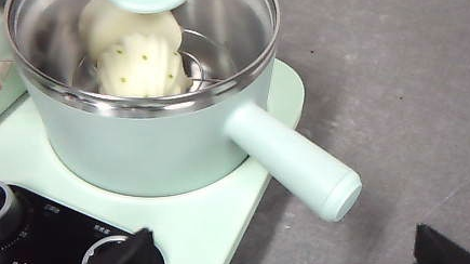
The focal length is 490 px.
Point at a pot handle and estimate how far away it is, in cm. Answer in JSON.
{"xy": [312, 173], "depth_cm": 25.8}
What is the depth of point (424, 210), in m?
0.393
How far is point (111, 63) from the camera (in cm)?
29.3
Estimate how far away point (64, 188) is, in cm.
30.8
